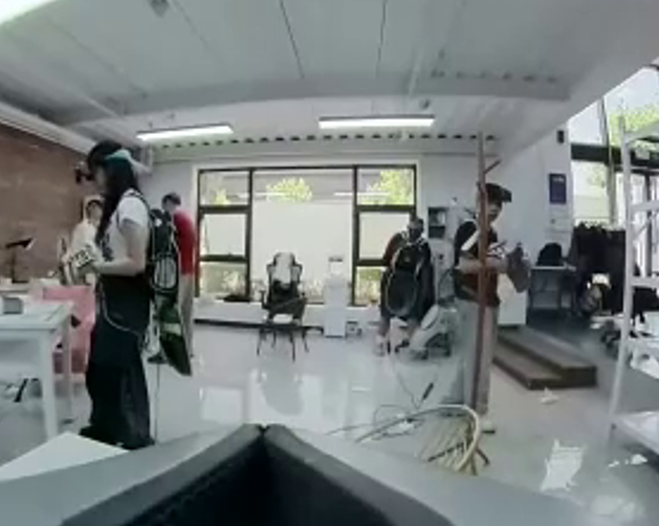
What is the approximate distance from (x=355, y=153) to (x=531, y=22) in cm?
250.4

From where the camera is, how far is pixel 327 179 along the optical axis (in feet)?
14.579

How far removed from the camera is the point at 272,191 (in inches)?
174.65

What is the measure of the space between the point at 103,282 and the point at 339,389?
2.182 meters

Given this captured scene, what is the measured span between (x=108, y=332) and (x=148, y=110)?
2.961 metres

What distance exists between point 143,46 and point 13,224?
7.984ft

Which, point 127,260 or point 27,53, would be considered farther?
point 27,53

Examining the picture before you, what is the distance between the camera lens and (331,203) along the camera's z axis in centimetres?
446.9

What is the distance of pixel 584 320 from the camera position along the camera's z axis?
15.586 ft

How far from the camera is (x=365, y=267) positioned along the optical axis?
456.6 cm

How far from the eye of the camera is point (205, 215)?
4409 millimetres

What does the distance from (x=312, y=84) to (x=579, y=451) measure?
3554 mm

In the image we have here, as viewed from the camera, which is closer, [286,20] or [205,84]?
[286,20]

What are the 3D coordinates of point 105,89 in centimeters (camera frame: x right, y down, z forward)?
(-224.7, -181.3, 303.3)

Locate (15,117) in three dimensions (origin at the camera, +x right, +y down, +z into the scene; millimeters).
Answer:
(-3101, -1491, 2641)

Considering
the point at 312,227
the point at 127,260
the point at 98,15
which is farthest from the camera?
the point at 312,227

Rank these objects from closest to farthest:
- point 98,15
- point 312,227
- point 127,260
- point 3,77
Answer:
point 127,260, point 98,15, point 3,77, point 312,227

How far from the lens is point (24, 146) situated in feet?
10.011

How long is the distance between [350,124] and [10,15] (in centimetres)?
297.0

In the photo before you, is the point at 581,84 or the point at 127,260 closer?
the point at 127,260

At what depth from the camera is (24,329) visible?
1172 millimetres

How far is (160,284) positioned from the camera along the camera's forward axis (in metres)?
1.431

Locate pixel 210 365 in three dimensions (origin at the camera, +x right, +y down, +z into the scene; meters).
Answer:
(-1.147, 1.013, 3.312)
